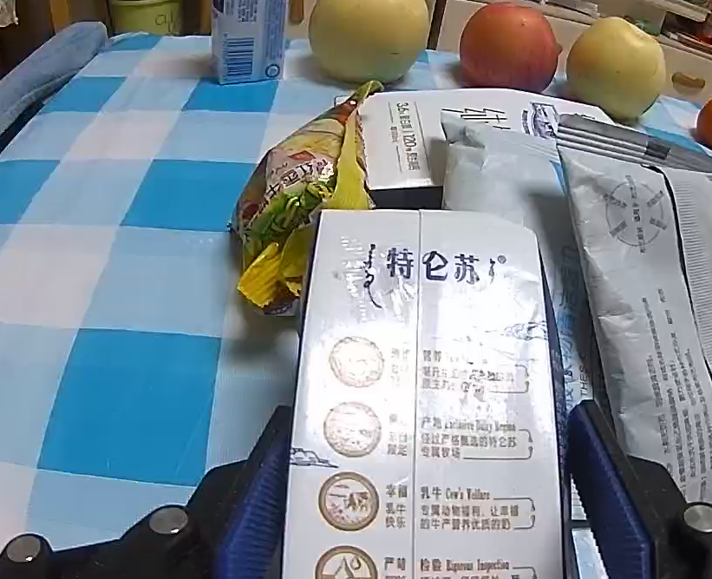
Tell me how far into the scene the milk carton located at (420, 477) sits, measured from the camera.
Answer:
About 3.7in
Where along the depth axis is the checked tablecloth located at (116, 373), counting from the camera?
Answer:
About 6.5in
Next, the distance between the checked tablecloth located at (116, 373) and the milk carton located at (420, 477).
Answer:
About 4.6in
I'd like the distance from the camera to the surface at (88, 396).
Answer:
About 6.2in
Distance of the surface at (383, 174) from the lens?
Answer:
About 7.9in
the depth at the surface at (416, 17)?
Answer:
About 12.6in
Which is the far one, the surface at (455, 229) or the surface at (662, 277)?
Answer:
The surface at (662, 277)
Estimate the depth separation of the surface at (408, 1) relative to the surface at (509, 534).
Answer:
About 8.9in
